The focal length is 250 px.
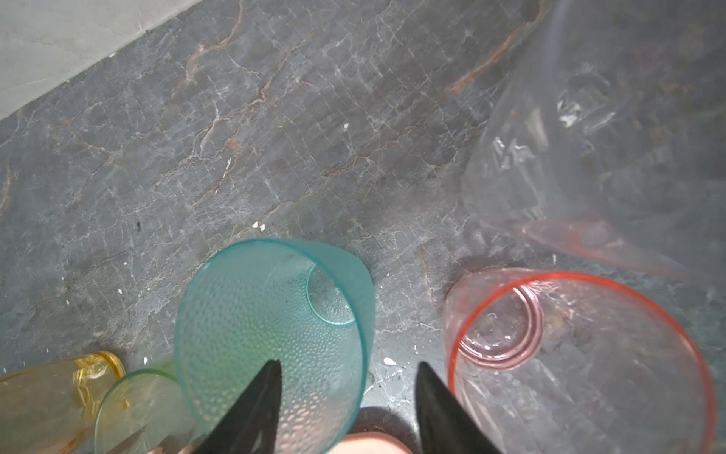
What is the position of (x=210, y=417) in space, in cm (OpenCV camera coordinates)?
(-5.5, 7.2, 10.3)

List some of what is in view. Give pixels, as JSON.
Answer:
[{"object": "teal glass", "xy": [270, 314]}]

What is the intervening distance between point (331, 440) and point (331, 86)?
0.217 meters

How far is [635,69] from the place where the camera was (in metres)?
0.166

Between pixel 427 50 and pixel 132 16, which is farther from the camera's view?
pixel 132 16

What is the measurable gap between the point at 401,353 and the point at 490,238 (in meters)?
0.104

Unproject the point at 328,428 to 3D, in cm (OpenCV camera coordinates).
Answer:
(-0.7, 7.3, 9.9)

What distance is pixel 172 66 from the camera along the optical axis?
24.7 centimetres

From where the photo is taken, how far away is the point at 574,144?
17.2 centimetres

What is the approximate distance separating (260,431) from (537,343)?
0.190 m

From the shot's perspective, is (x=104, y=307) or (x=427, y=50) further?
(x=104, y=307)

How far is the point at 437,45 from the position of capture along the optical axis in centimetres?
19.4

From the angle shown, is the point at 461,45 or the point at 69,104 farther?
the point at 69,104

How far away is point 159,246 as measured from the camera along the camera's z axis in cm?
24.6

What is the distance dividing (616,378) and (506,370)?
64mm

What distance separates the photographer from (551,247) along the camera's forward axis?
0.570ft

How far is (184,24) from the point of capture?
24.5 centimetres

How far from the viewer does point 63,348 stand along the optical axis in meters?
0.272
